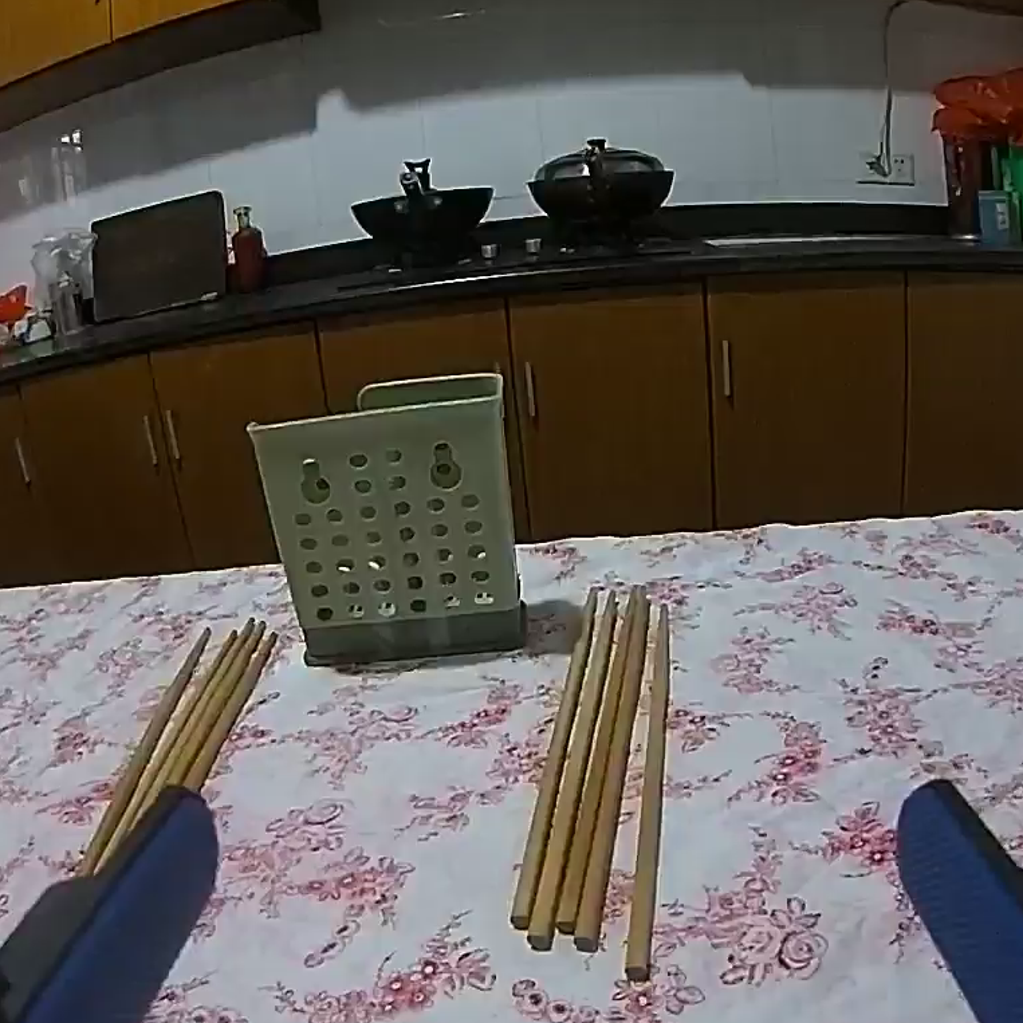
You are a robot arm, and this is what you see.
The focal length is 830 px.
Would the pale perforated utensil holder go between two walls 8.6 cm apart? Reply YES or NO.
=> NO
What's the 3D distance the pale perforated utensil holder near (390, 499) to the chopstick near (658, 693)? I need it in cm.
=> about 16.9 cm
